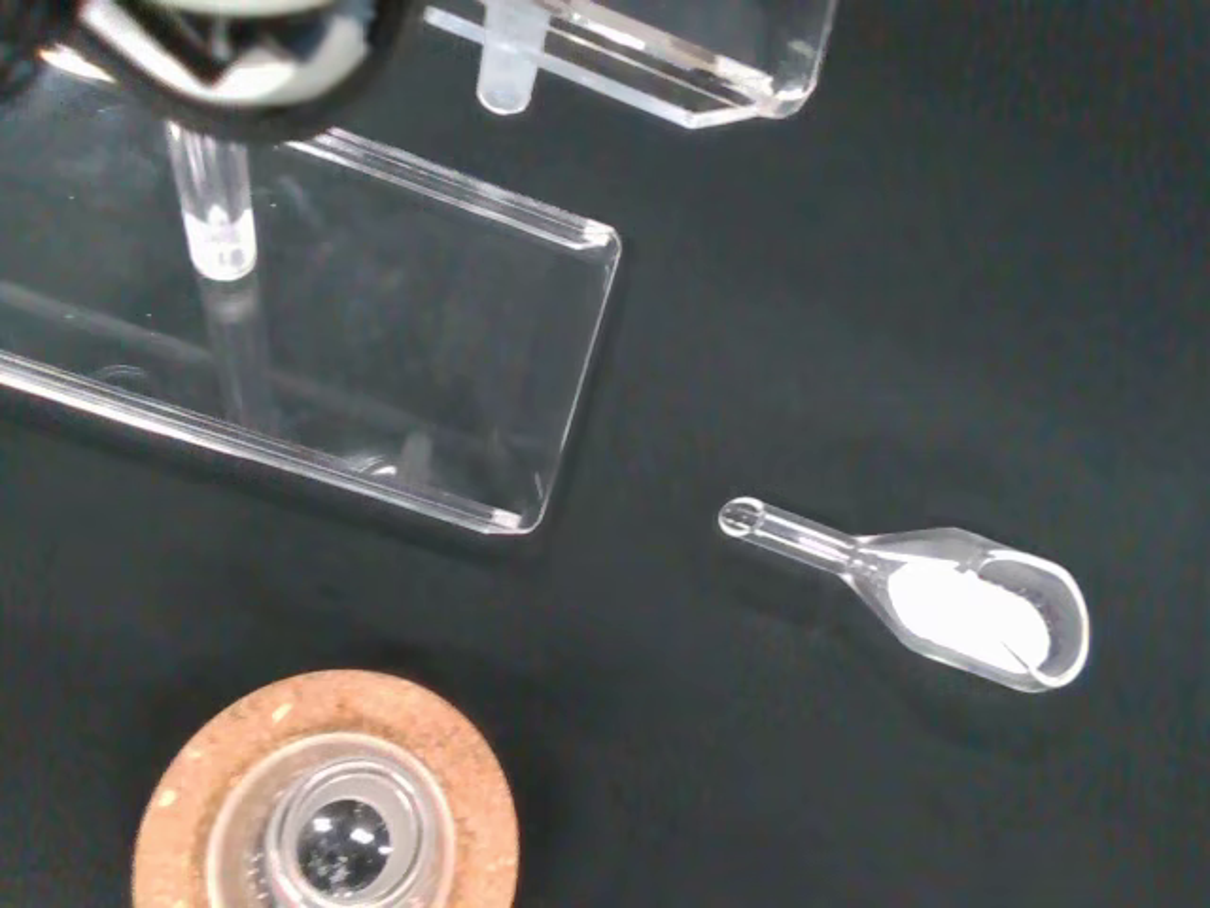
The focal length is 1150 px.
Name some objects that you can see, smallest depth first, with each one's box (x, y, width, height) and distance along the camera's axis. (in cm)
1. clear plastic tube: [476, 2, 74, 113], 14.6 cm
2. clear plastic tube: [166, 123, 91, 159], 25.9 cm
3. clear acrylic rack: [0, 57, 620, 478], 31.2 cm
4. white powder: [887, 562, 164, 111], 31.8 cm
5. clear glass scoop: [718, 498, 371, 194], 32.0 cm

